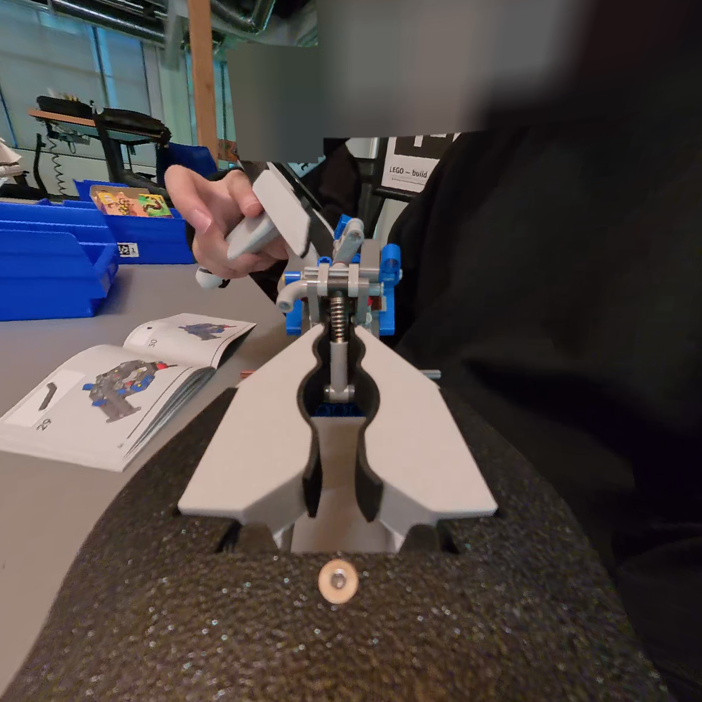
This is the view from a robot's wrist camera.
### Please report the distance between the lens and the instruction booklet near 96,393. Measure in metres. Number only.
0.246

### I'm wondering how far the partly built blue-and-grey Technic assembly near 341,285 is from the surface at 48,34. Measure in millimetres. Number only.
7532

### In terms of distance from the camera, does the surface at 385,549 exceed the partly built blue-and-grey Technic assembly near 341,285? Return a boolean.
true

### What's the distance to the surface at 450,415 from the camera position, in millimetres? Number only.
87

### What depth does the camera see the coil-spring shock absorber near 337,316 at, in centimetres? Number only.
12.9

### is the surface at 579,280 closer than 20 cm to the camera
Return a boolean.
false

